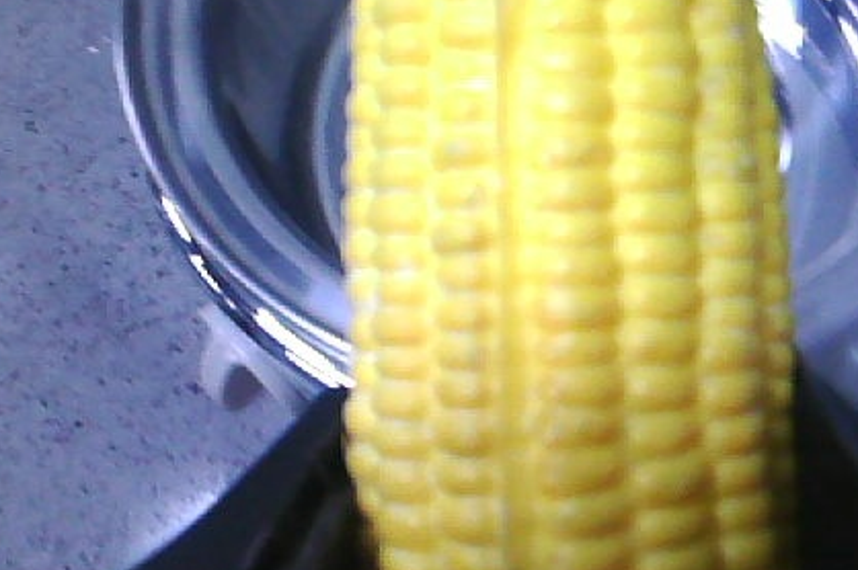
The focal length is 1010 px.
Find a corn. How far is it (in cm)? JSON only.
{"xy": [565, 238], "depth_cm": 8.6}
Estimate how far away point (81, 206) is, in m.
0.40
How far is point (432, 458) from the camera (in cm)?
8.7
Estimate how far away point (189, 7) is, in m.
0.28
